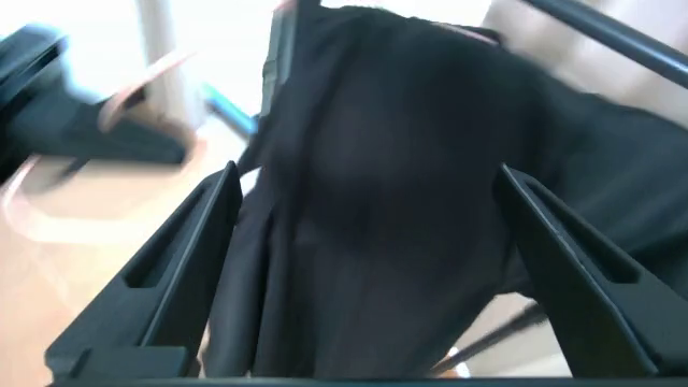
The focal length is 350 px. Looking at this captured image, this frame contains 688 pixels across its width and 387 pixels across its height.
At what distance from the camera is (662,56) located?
1.105 feet

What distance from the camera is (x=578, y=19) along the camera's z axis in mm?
376

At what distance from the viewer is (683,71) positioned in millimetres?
329

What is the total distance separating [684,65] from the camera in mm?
328
